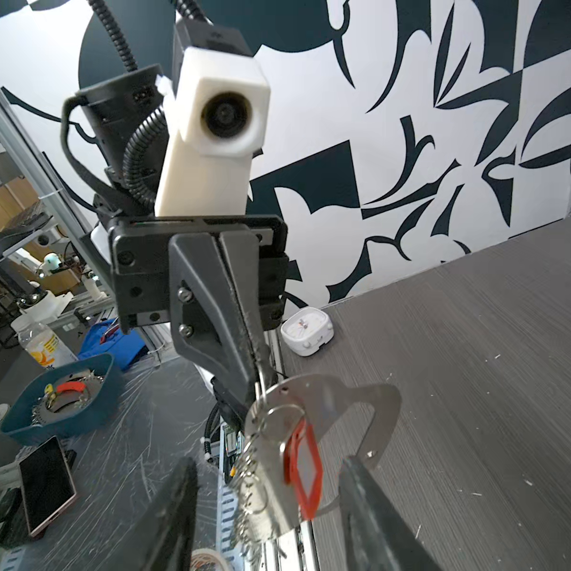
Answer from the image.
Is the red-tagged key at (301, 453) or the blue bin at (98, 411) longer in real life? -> The blue bin
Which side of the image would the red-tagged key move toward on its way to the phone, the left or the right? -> Left
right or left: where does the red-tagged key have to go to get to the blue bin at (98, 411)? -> Left
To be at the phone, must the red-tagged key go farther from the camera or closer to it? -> Farther
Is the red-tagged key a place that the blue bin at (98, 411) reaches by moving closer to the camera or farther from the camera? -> Closer
